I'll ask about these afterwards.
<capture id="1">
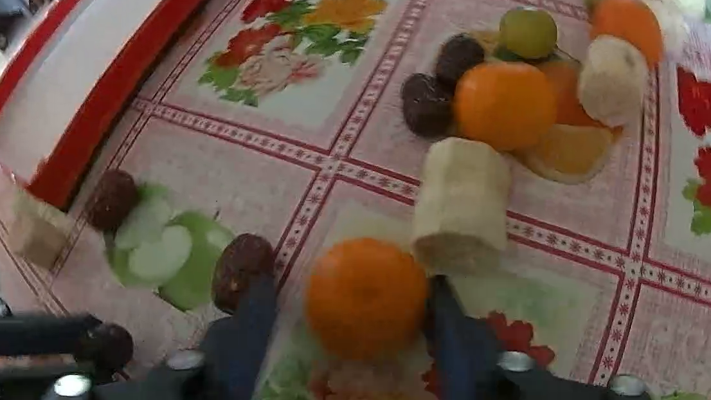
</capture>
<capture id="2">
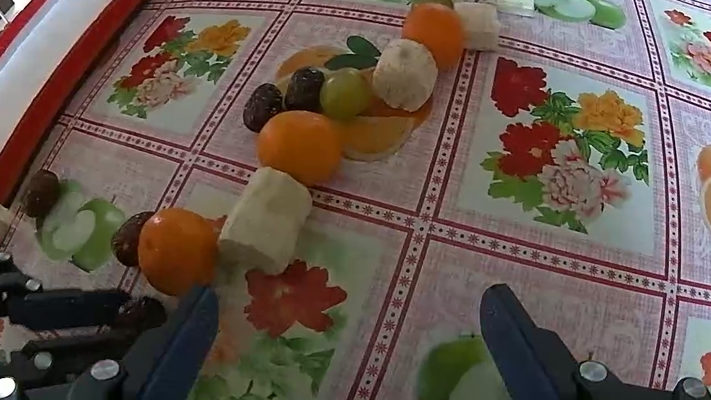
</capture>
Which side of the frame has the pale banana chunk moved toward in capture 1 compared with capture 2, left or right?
right
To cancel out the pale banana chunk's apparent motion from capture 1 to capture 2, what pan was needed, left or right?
left
